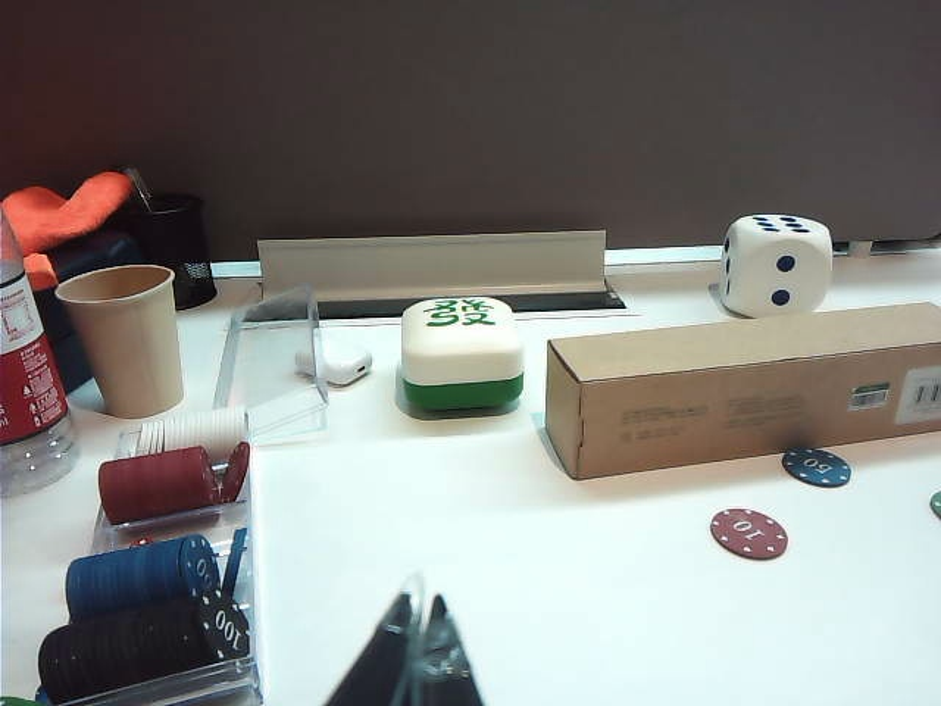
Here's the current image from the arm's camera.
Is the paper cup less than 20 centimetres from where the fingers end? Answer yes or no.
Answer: No
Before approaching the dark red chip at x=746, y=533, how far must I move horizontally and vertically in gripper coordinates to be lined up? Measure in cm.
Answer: Move the gripper 14.8 centimetres right and 17.7 centimetres down.
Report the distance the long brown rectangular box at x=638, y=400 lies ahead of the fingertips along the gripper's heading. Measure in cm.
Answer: It's 26.5 centimetres.
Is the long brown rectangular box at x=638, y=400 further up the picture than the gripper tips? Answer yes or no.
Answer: Yes.
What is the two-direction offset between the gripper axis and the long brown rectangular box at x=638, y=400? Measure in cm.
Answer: You'd move 9.8 centimetres right and 13.3 centimetres down.
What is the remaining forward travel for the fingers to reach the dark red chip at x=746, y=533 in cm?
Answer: Roughly 20.4 centimetres ahead of the tips.
